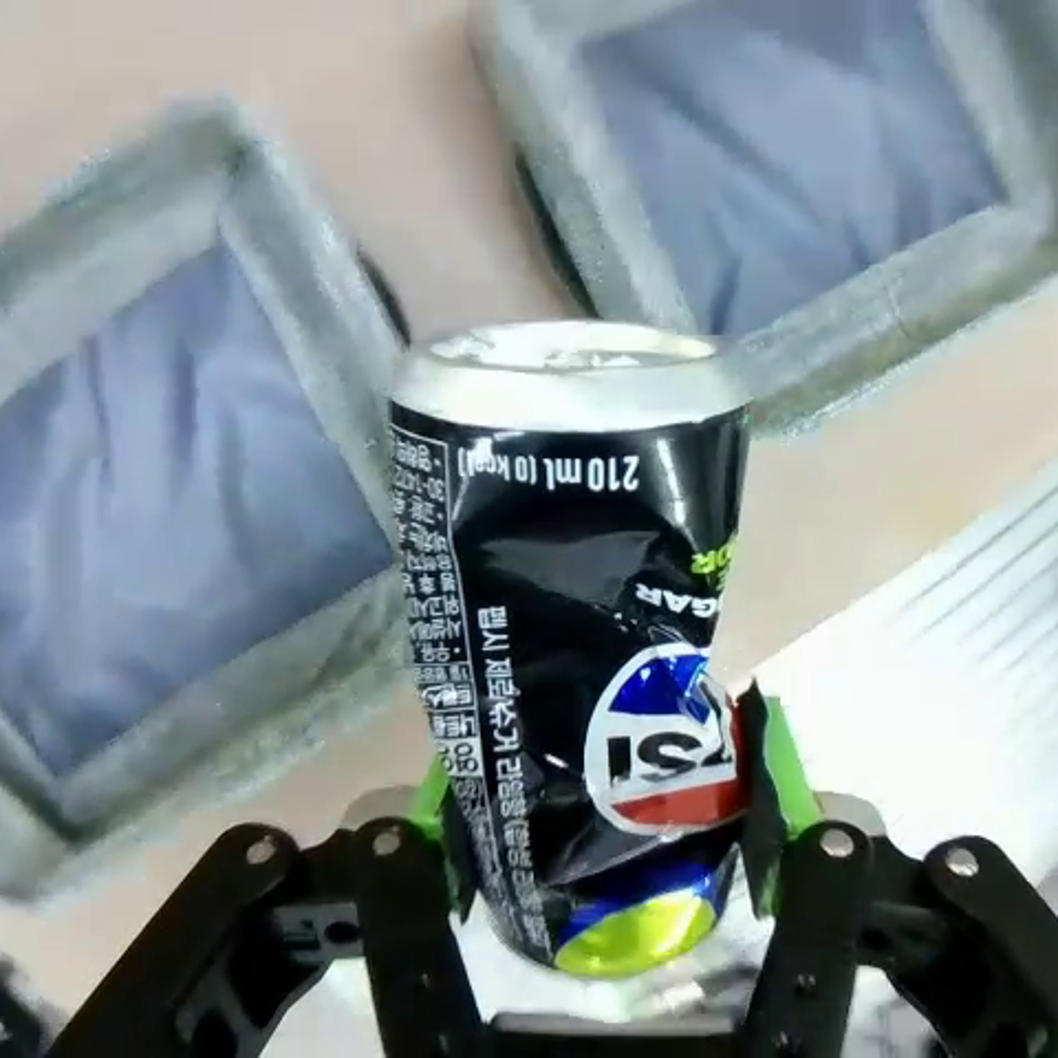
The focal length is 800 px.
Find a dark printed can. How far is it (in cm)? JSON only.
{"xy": [571, 463], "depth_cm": 9.5}
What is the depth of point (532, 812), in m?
0.118
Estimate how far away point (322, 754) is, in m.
0.360
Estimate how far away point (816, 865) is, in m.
0.103
